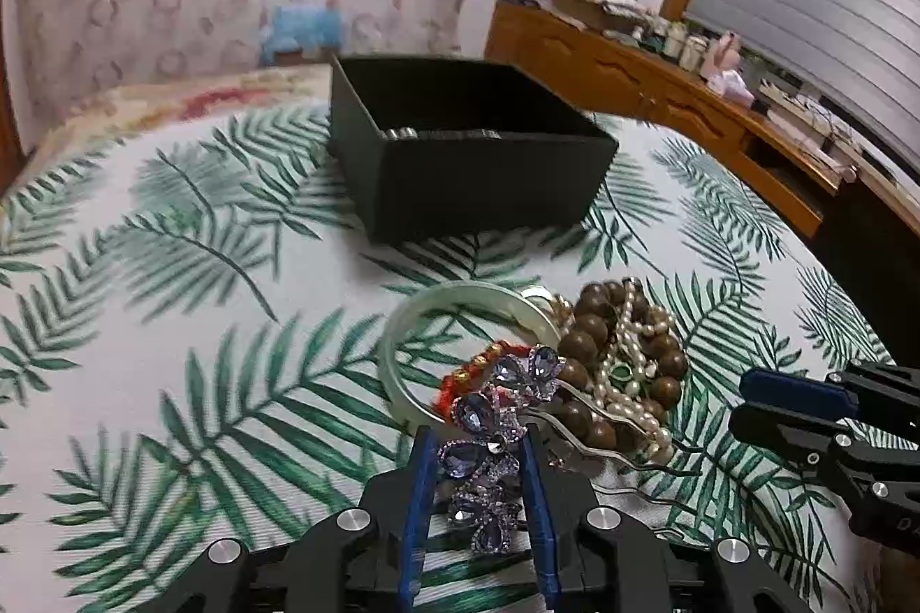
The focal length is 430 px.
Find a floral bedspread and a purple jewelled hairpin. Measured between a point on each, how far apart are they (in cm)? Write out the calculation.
Floral bedspread: at (155, 377), depth ~ 12.6 cm
Purple jewelled hairpin: at (480, 465), depth ~ 11.8 cm
Offset in the image plane ~ 12.2 cm
Depth offset = 12.6 - 11.8 = 0.8 cm
Straight-line distance = sqrt(offset in the image plane**2 + depth offset**2) = sqrt(12.2**2 + 0.8**2) = 12.2 cm
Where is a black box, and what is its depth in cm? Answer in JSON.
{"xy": [442, 146], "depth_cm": 16.3}
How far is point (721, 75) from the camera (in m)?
1.098
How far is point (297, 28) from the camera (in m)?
1.426
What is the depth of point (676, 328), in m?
0.205
